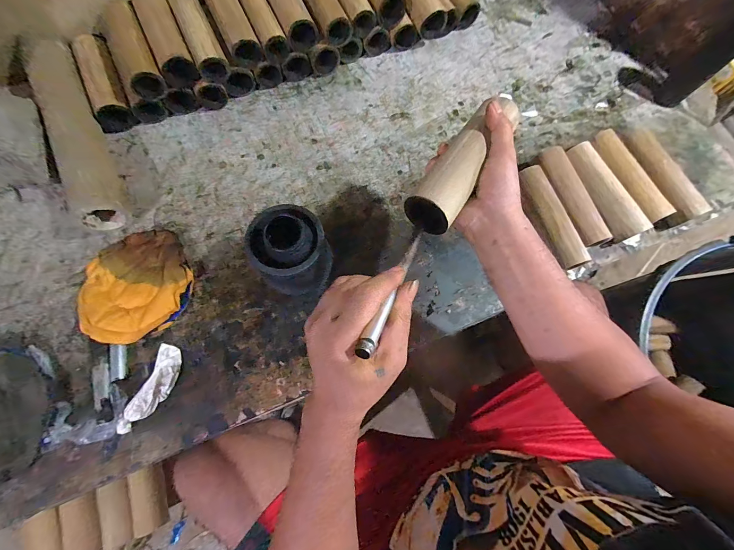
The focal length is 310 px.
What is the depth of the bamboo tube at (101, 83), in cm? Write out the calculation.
Opposite edges: (80, 36), (123, 132)
Real size ≈ 19.3 cm
Size in pixels = √((123 − 80)² + (132 − 36)²) = 105 px
Distance = focal length × real size / size in pixels = 310 × 19.3 / 105 = 57.0 cm
